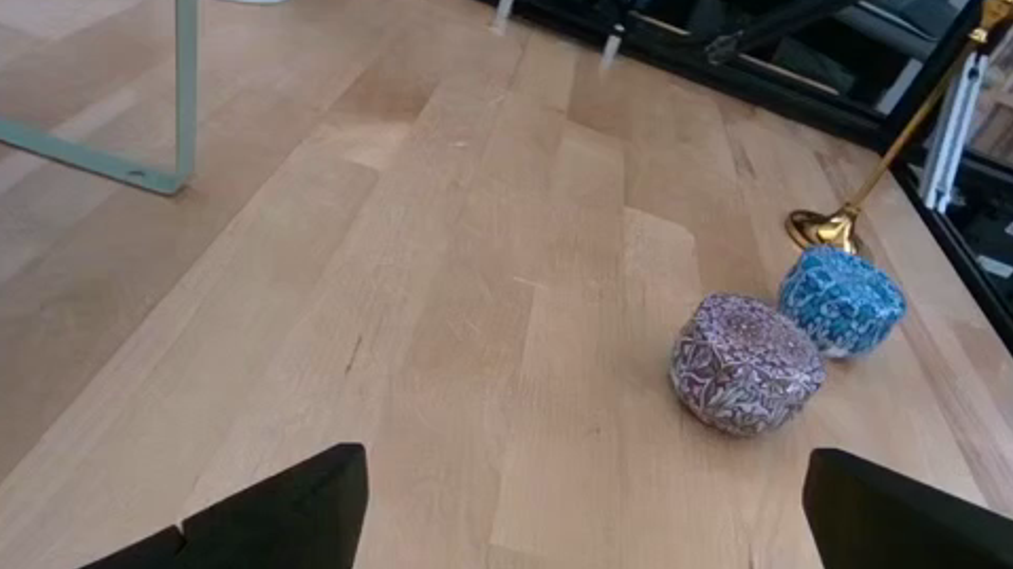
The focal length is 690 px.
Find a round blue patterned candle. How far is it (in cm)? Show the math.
Position in the image: (840, 297)
Edges: (800, 260), (881, 340)
Span in the image = √((881 - 800)² + (340 - 260)²) = 114 px
Physical span ≈ 6.2 cm
Distance = focal length × physical span / span in the image = 690 × 6.2 / 114 = 37.5 cm
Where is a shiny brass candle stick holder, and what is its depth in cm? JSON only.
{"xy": [817, 229], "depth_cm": 49.2}
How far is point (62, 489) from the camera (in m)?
0.198
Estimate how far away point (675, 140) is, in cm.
55.4
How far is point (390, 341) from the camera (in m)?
0.285
